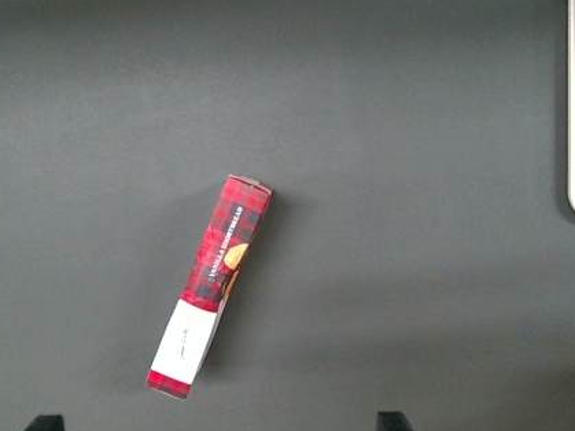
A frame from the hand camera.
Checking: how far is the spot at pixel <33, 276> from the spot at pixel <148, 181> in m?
~0.162 metres
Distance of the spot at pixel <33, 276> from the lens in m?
~0.550 metres
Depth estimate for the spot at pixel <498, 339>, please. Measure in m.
~0.570 metres
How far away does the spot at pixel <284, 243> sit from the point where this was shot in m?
~0.558 metres
